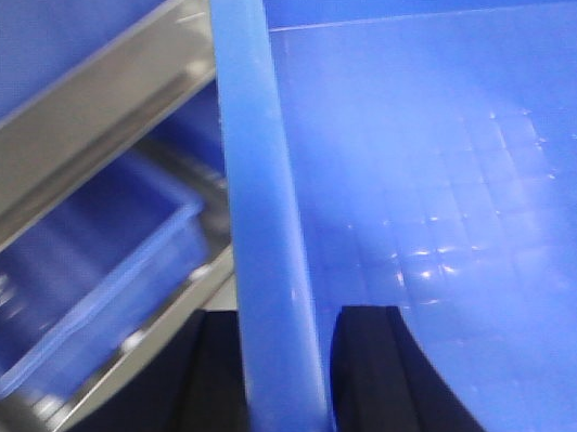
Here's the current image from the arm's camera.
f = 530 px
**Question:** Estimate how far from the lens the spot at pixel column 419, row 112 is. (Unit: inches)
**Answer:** 12.1in or so.

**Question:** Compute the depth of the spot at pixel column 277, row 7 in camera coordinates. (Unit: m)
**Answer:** Approximately 0.330m.

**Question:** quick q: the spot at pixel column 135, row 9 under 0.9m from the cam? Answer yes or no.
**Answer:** Yes.

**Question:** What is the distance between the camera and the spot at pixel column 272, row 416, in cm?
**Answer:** 9.3cm or so.

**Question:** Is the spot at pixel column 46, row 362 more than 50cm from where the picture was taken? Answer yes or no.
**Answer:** Yes.

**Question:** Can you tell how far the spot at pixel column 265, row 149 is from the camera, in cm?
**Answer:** 11.9cm.

